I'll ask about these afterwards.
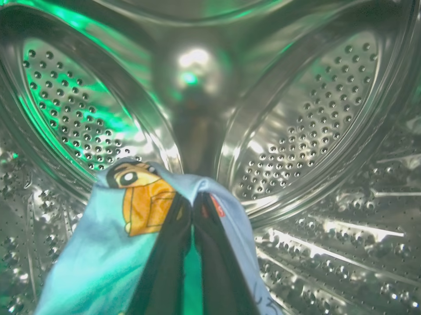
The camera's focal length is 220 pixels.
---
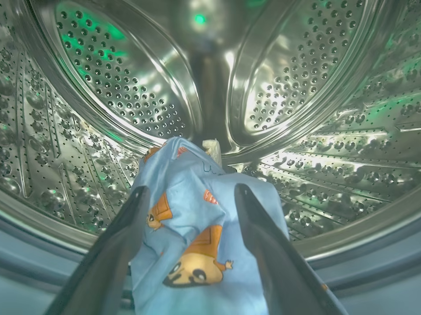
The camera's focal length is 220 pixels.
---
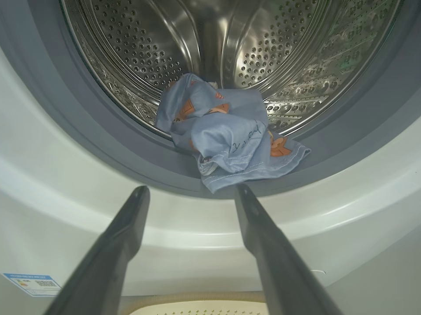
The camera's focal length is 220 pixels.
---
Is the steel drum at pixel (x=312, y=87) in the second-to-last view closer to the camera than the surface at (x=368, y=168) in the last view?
no
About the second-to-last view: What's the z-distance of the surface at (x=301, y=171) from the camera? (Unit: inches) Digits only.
13.7
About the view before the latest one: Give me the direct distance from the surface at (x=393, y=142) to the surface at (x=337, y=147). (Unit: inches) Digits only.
2.8
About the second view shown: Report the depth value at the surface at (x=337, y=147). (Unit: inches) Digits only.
12.6
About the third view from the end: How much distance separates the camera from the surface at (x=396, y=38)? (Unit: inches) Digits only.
8.9
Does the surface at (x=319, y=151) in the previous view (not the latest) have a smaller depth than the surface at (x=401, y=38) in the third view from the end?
no
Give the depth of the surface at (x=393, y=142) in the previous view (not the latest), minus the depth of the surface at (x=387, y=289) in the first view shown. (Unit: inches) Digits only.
1.9
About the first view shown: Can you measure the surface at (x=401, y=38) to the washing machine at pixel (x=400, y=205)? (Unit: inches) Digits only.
7.0
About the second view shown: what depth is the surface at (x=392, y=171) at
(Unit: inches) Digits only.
9.7
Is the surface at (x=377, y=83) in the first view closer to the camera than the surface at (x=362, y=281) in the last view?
yes
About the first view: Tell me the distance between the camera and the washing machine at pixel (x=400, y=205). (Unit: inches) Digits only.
9.1
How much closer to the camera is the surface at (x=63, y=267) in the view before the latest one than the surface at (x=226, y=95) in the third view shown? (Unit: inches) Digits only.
5.4
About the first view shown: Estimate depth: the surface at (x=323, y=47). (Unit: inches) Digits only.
9.8
